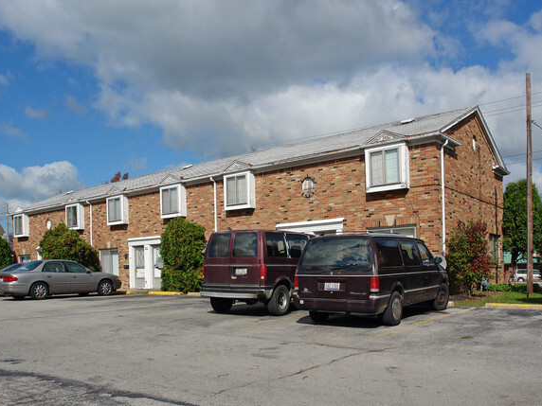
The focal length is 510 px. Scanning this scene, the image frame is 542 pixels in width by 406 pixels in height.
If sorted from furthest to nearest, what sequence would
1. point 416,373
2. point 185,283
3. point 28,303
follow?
point 185,283
point 28,303
point 416,373

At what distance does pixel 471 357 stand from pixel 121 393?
4.71 meters

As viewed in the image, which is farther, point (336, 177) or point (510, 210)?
point (510, 210)

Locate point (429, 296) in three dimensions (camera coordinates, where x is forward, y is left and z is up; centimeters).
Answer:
(1171, -363, -215)

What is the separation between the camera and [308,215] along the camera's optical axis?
19.2m

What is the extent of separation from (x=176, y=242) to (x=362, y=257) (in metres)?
12.5

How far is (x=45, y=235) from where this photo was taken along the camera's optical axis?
27.5m

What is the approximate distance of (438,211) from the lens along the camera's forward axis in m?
15.9

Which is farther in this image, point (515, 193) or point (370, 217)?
point (515, 193)

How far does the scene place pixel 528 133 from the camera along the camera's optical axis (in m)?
18.3

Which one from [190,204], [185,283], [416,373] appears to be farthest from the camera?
[190,204]

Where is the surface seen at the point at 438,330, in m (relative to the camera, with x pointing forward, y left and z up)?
(9.46, -3.09, -2.37)

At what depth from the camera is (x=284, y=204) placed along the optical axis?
2005cm

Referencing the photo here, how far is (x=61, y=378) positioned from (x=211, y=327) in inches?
169

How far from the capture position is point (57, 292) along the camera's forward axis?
61.8ft

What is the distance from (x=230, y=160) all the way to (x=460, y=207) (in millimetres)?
12312

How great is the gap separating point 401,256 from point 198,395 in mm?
6336

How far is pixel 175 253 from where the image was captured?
21.0 m

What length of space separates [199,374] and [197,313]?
6529 mm

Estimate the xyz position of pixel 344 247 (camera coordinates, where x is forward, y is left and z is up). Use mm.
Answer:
(10056, -1447, -878)

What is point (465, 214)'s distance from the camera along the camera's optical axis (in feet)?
59.1

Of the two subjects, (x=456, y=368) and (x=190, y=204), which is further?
(x=190, y=204)

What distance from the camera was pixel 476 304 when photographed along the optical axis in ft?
46.0
